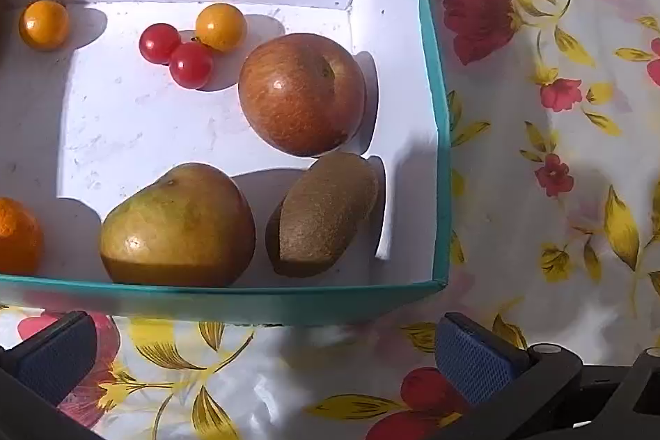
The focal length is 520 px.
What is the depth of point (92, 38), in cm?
31.4
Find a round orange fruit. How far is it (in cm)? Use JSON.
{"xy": [3, 239], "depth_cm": 23.3}
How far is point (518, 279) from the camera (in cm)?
27.3
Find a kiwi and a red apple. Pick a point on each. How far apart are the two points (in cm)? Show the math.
Kiwi: pixel (320, 214), depth ≈ 23.5 cm
Red apple: pixel (301, 88), depth ≈ 25.0 cm
Difference across the image ≈ 6.1 cm
Depth difference = 25.0 - 23.5 = 1.5 cm
Total distance = √(difference across the image² + depth difference²) = √(6.1² + 1.5²) = 6.3 cm
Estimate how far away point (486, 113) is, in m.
0.308
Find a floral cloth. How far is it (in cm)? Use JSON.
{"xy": [630, 207], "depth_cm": 29.3}
